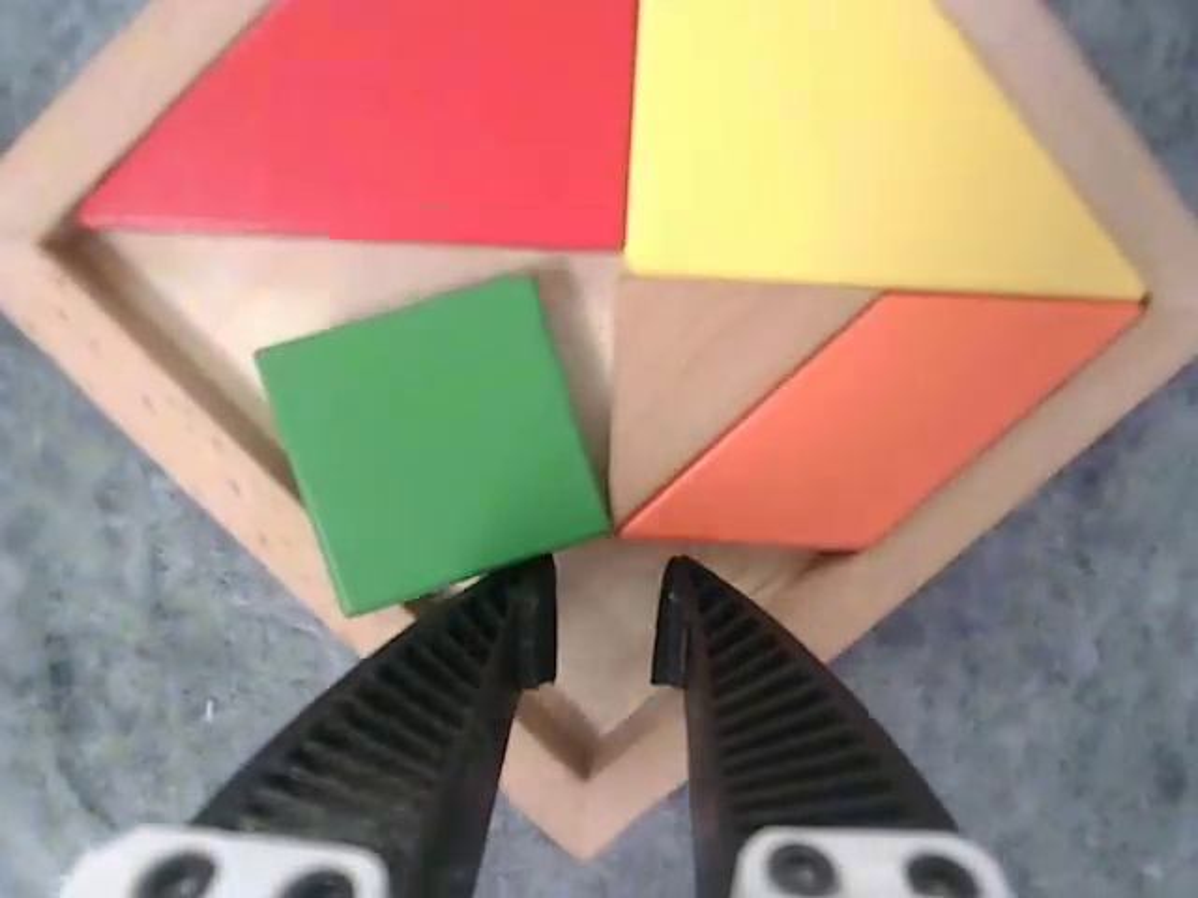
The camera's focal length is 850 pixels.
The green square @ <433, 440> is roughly 40 mm across.
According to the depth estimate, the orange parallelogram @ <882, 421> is 124 mm from the camera.
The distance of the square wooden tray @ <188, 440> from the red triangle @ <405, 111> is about 57 mm.
